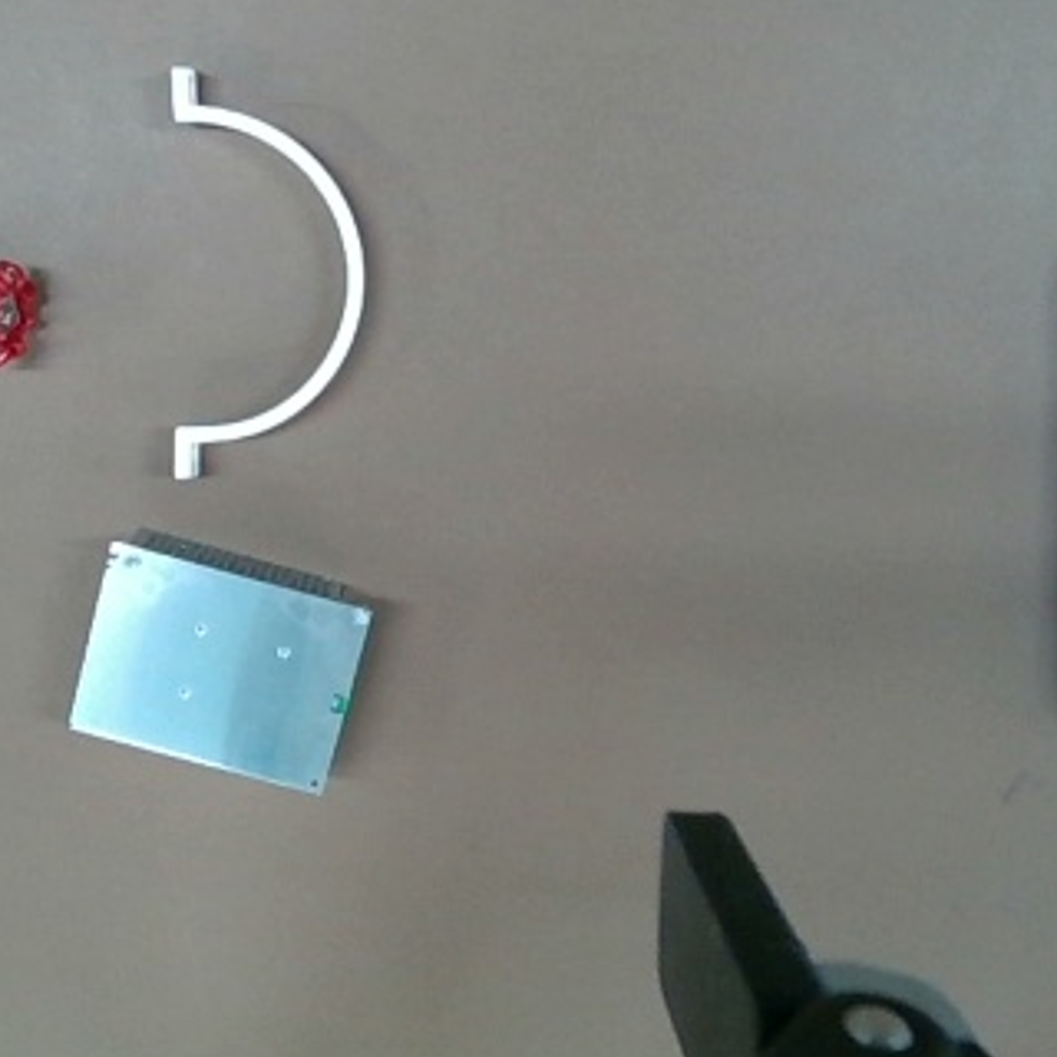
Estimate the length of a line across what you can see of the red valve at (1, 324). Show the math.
True size ~ 5.0 cm
Opposite edges: (1, 262), (1, 368)
Apparent size = 368 - 262 = 106 px
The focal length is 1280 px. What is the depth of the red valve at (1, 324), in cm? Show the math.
Depth = focal length * true size / apparent size = 1280 * 5.0 / 106 = 60.4 cm
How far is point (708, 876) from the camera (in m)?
0.132
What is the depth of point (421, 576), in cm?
65.1
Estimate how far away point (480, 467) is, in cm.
64.3
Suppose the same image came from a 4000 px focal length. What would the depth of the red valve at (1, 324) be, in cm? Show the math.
Depth = focal length * true size / apparent size = 4000 * 5.0 / 106 = 188.7 cm
